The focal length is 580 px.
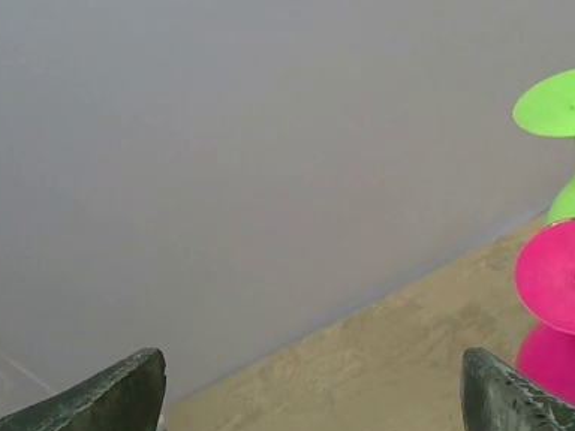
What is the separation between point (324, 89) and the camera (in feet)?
1.982

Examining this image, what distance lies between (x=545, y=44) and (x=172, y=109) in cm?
41.0

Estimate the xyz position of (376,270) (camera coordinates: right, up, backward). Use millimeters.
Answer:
(119, -73, -764)

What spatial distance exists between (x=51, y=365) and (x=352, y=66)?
494 mm

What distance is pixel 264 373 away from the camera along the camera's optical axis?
30.46 inches

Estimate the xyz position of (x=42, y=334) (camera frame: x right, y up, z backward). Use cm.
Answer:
(-27.8, -13.7, -68.4)

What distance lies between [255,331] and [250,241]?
0.148 m

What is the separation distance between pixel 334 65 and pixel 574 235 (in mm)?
337

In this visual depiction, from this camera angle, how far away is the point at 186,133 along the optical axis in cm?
59.3

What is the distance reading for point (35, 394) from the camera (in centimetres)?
69.2

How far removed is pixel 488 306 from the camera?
2.294 ft

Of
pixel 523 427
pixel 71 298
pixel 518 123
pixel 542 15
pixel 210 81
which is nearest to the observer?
pixel 523 427

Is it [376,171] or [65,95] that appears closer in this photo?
[65,95]

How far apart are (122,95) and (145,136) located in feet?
0.152

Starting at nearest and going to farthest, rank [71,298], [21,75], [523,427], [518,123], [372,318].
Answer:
[523,427], [518,123], [21,75], [71,298], [372,318]

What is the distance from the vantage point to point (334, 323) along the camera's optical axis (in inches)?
30.75

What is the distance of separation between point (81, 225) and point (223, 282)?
0.580ft

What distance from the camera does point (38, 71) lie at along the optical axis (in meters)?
0.528

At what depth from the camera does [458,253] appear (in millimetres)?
774

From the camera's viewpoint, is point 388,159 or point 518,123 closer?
point 518,123

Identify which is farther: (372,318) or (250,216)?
(372,318)

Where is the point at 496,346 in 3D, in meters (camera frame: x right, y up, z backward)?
(0.247, -0.154, -0.657)

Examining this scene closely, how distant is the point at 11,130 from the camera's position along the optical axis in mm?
549
